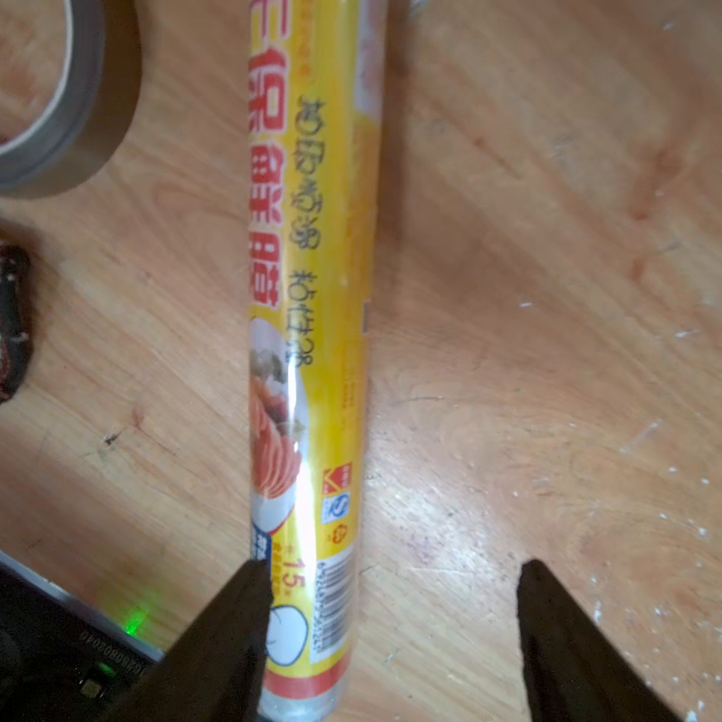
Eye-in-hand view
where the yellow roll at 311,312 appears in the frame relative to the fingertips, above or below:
Above.
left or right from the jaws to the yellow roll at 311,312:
Left.
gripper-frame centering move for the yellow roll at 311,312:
Left 0.02m; up 0.04m.
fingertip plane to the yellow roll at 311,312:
0.05m.
